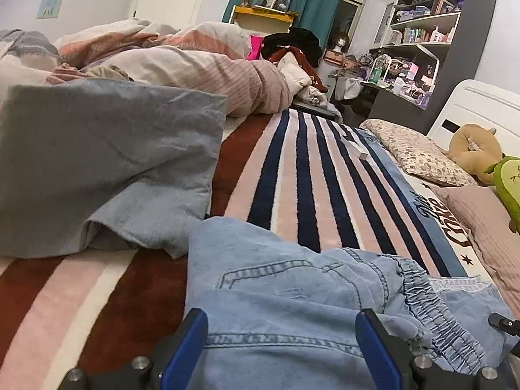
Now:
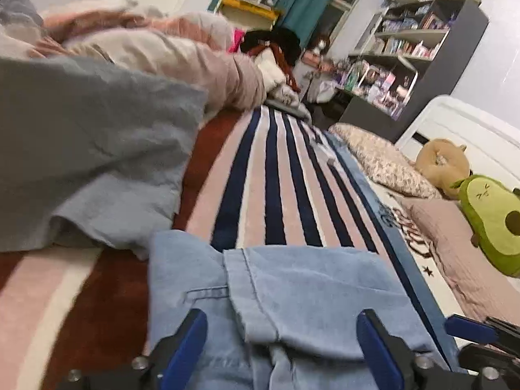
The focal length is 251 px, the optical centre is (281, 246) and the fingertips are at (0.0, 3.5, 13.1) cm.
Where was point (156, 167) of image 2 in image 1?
[184, 172]
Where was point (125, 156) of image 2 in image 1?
[153, 164]
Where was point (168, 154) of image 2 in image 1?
[195, 159]
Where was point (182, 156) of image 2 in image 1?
[210, 160]
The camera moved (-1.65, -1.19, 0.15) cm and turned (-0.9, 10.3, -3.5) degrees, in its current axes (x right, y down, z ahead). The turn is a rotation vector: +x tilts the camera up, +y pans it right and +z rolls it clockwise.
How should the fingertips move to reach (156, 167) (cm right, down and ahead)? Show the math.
Same point in image 1: (184, 172)
Lens distortion: too large to triangulate
Depth by eye ~ 26.1 cm
Right of the camera ~ -14.7 cm
Down from the camera ~ -9.3 cm
From the fingertips = (right, down, depth) - fingertips = (-14.7, -9.3, 26.1) - (0.0, 3.5, 13.1) = (-14.7, -12.8, 13.0) cm
Is that point where the fingertips would close? no
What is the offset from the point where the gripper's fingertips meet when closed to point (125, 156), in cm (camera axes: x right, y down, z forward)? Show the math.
Same point in image 1: (153, 164)
Lens distortion: too large to triangulate
Depth by eye ~ 22.2 cm
Right of the camera ~ -16.9 cm
Down from the camera ~ -9.8 cm
From the fingertips = (right, down, depth) - fingertips = (-16.9, -9.8, 22.2) - (0.0, 3.5, 13.1) = (-16.9, -13.3, 9.1) cm
Is that point where the fingertips would close? no
